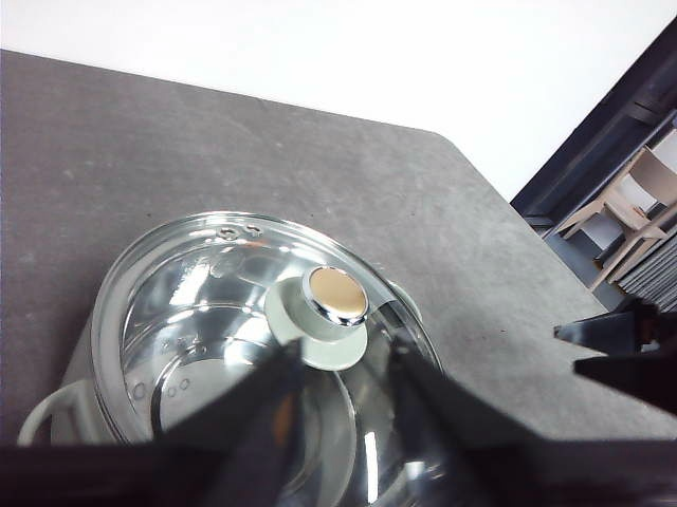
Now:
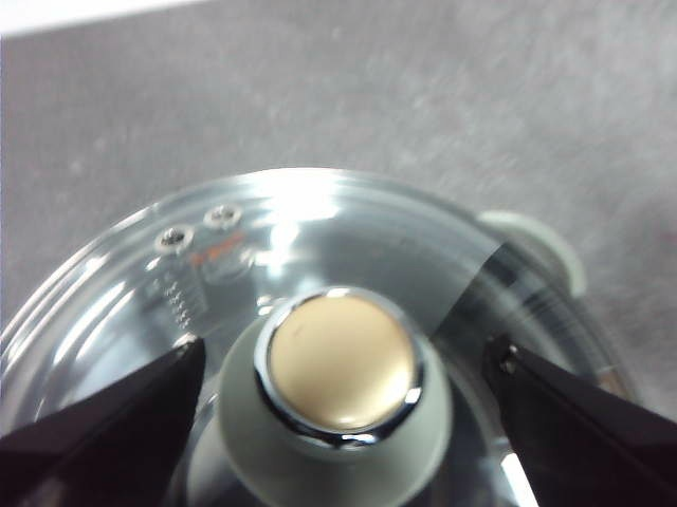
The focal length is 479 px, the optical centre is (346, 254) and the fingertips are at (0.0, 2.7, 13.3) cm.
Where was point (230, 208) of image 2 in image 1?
[257, 226]
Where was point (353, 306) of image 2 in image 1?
[344, 277]
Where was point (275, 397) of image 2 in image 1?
[313, 297]
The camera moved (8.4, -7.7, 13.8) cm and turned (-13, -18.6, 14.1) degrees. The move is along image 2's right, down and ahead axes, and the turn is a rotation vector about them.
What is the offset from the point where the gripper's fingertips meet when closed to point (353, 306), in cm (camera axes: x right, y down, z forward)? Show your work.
Same point in image 1: (344, 277)
Lens distortion: small
With the camera's turn undone = (344, 277) rotated by (13, 18.6, -14.1) degrees = (497, 145)
Shift in y = 145 - 306 = -161 px
Pixels from centre = 145 - 254 = -109 px
Depth = (focal length × move down - pixels from centre × move ahead) / shift = (479 × (-7.7) - (-109) × 13.8) / (-161) = (-3688.3 - (-1504.2)) / (-161) = -2184.1 / (-161) = 13.6 cm
Right of the camera = (x - centre x) × depth / focal length = (353 - 346) × 13.6 / 479 = 0.2 cm
Down from the camera = (y - centre y) × depth / focal length = (306 - 254) × 13.6 / 479 = 1.5 cm
Offset = (right, down, depth) - fingertips = (0.2, 1.5, 13.6) - (0.0, 2.7, 13.3) = (0.2, -1.2, 0.3) cm
Between the fingers? maybe
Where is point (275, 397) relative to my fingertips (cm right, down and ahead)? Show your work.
Same point in image 1: (313, 297)
Lens distortion: small
With the camera's turn undone = (313, 297) rotated by (13, 18.6, -14.1) degrees = (469, 175)
Shift in y = 175 - 397 = -222 px
Pixels from centre = 175 - 254 = -79 px
Depth = (focal length × move down - pixels from centre × move ahead) / shift = (479 × (-7.7) - (-79) × 13.8) / (-222) = (-3688.3 - (-1090.2)) / (-222) = -2598.1 / (-222) = 11.7 cm
Right of the camera = (x - centre x) × depth / focal length = (275 - 346) × 11.7 / 479 = -1.7 cm
Down from the camera = (y - centre y) × depth / focal length = (397 - 254) × 11.7 / 479 = 3.5 cm
Offset = (right, down, depth) - fingertips = (-1.7, 3.5, 11.7) - (0.0, 2.7, 13.3) = (-1.7, 0.8, -1.6) cm
Between the fingers? yes
